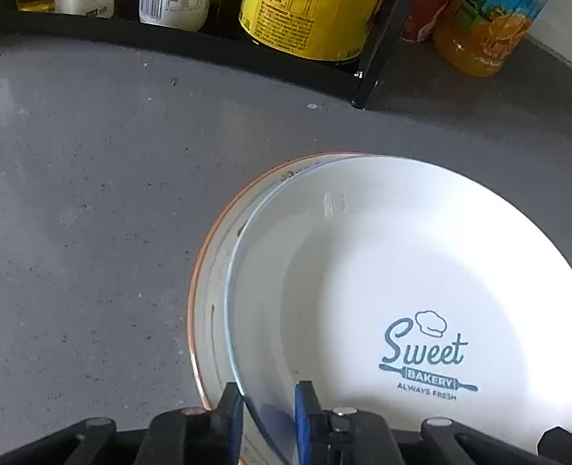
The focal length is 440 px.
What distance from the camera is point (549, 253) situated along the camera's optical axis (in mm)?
205

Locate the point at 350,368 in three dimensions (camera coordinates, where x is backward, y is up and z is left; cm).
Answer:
(-18.8, -6.1, -3.0)

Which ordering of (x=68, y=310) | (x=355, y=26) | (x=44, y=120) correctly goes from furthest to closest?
(x=355, y=26), (x=44, y=120), (x=68, y=310)

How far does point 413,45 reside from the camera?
0.408m

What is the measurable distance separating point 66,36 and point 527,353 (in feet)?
1.259

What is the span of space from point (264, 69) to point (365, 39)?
0.256 ft

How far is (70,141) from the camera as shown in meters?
0.242

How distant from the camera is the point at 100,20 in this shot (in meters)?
0.278

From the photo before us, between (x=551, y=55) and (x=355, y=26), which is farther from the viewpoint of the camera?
(x=551, y=55)

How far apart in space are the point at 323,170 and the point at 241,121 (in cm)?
9.8

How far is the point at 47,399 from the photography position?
0.545 ft

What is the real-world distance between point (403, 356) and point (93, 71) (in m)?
0.275

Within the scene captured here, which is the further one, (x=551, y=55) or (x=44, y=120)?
(x=551, y=55)

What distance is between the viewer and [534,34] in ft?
1.402

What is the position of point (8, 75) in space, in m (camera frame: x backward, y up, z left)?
(-0.261, 0.124, 0.202)

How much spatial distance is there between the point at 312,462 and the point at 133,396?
0.112 m

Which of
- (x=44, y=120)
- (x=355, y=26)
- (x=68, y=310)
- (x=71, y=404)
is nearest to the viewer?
(x=71, y=404)

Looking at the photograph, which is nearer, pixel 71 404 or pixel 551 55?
pixel 71 404

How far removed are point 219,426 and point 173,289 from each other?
0.123m

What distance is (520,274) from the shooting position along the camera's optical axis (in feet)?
0.683

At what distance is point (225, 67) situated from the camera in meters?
0.310

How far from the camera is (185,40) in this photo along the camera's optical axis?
0.962 ft

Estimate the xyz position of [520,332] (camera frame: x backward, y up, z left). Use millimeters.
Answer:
(-200, -49, -123)
